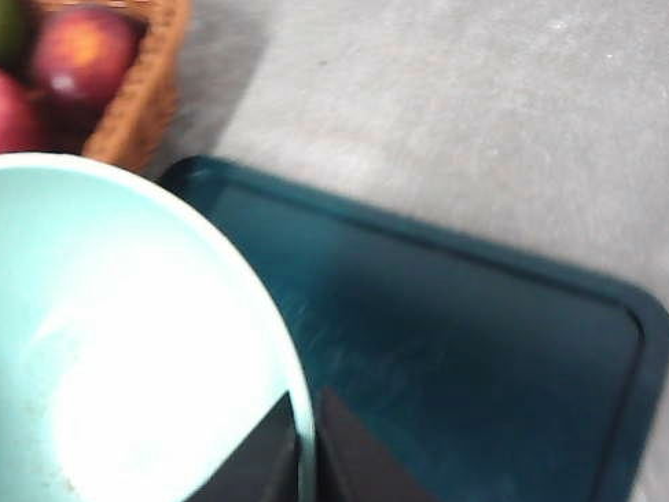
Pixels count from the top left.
In this image, the depth of the bowl @ (62,345) is roughly 15.4 cm.
The surface at (267,490) has a depth from the camera of 8.3 cm.
From the lens, the surface at (562,358) is about 28.1 cm away.
The direct distance between the surface at (267,490) and the bowl @ (62,345) works out to 9.4 cm.
The distance separating the surface at (644,79) and the surface at (107,220) is roughly 29.5 cm.
The camera sees the surface at (396,33) at a depth of 36.4 cm.
Between the surface at (107,220) and the surface at (458,47), the object deeper in the scene is the surface at (458,47).
From the viewpoint of this photo, the surface at (2,267) is 14.1 cm away.
